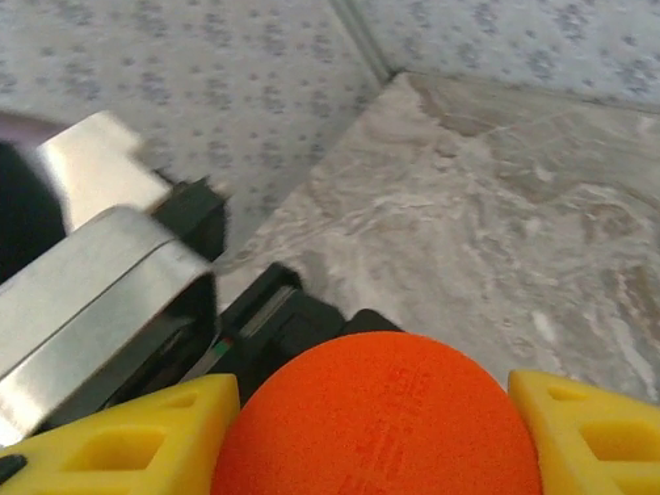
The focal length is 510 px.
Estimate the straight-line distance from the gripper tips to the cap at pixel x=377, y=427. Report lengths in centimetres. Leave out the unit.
1.6
